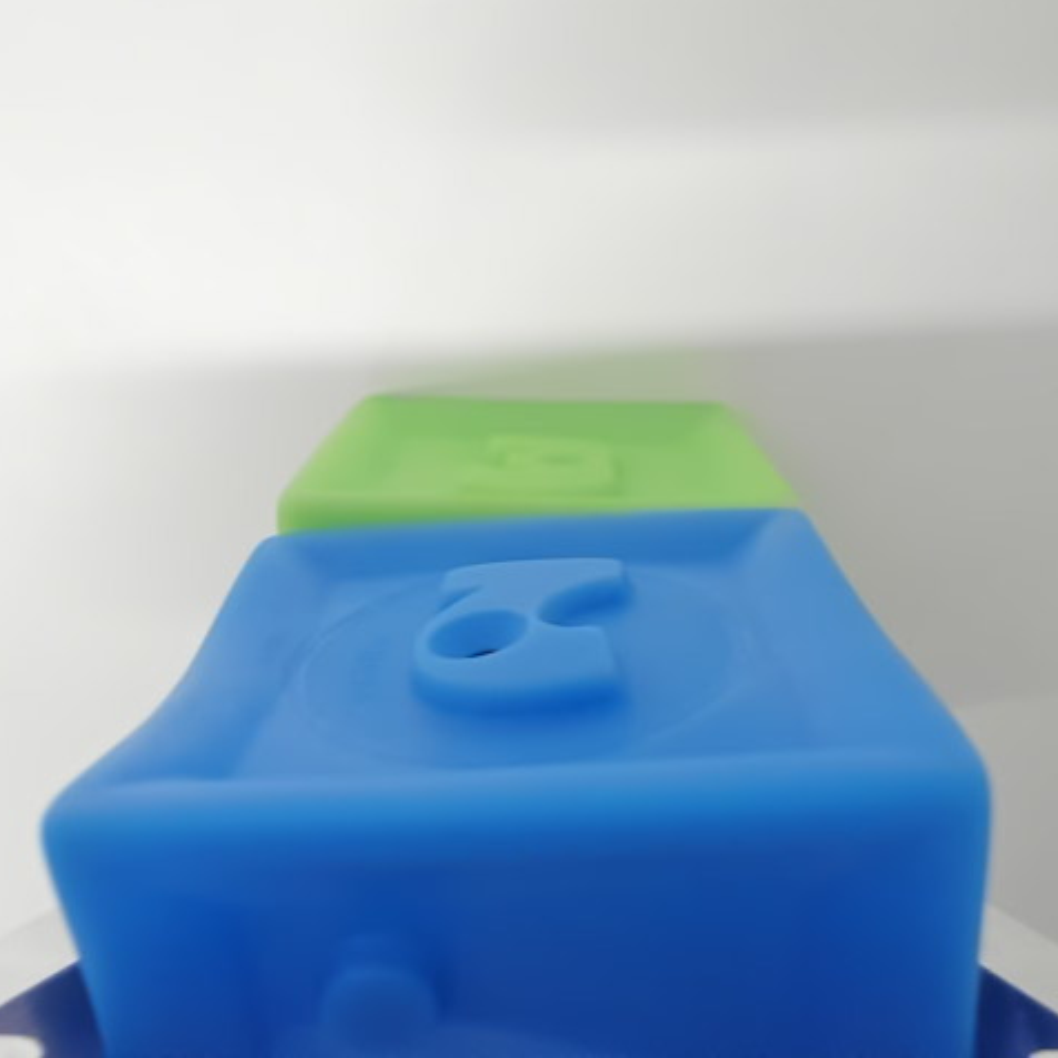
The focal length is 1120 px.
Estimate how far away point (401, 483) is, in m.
0.122
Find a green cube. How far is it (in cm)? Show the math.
Location: (405, 458)
Endpoints: (304, 466), (753, 442)
Size in pixels = sqrt((753 - 304)^2 + (466 - 442)^2) = 450 px
Real size: about 5.8 cm
Depth = focal length * real size / size in pixels = 1120 * 5.8 / 450 = 14.4 cm
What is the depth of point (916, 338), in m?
0.158
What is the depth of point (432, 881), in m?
0.071
